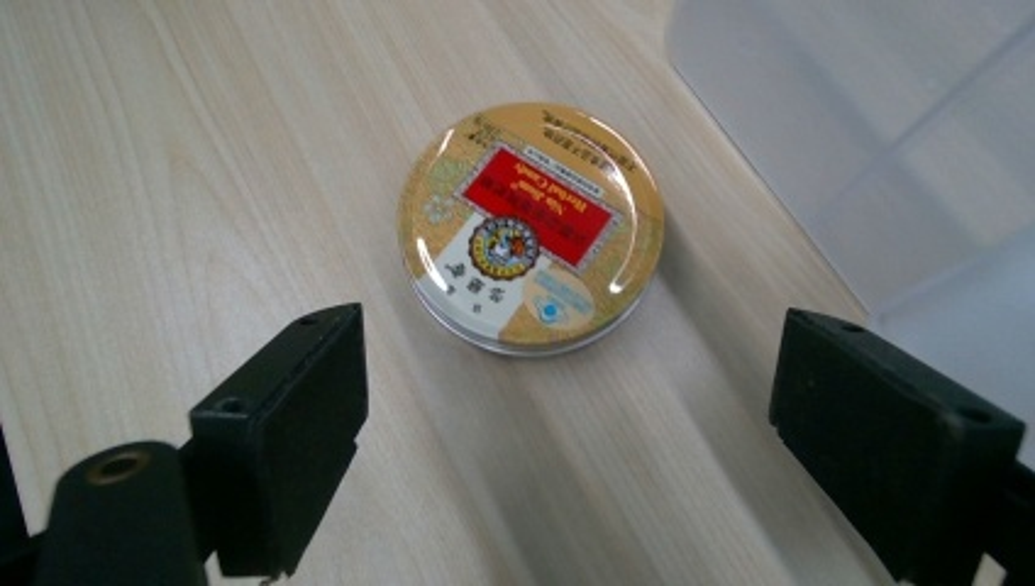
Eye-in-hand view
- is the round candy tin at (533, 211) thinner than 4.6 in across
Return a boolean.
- True
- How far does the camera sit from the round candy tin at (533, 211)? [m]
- Close to 0.141 m.
